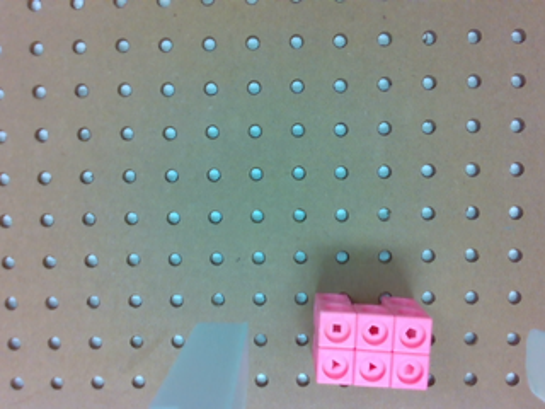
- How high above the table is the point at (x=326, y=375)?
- 4.0 centimeters
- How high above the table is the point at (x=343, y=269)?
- 0.0 centimeters
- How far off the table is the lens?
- 30.9 centimeters
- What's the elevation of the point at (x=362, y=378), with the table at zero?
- 4.0 centimeters
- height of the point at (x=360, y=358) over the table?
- 3.9 centimeters
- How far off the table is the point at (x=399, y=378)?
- 3.9 centimeters
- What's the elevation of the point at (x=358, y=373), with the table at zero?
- 4.0 centimeters
